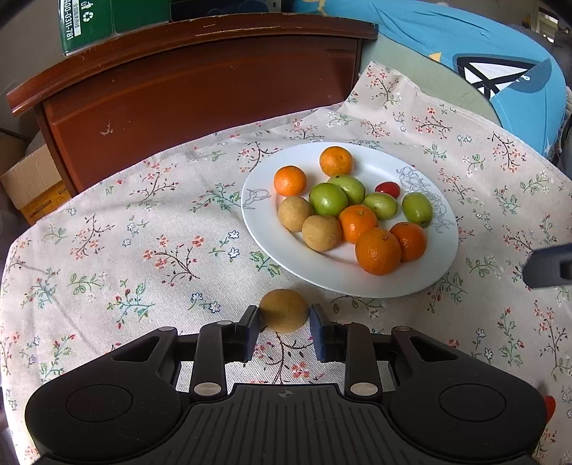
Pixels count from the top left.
Checking: how far is the spot at pixel (170, 53) from my camera right now, in cm? Number only. 20.2
Which sits further from the lens, the spot at pixel (435, 446) or the spot at pixel (353, 382)? spot at pixel (353, 382)
whats closer to the camera the spot at pixel (422, 309) or the spot at pixel (201, 347) spot at pixel (201, 347)
Between the spot at pixel (290, 60) and the spot at pixel (248, 238), which is at greater depth? spot at pixel (290, 60)
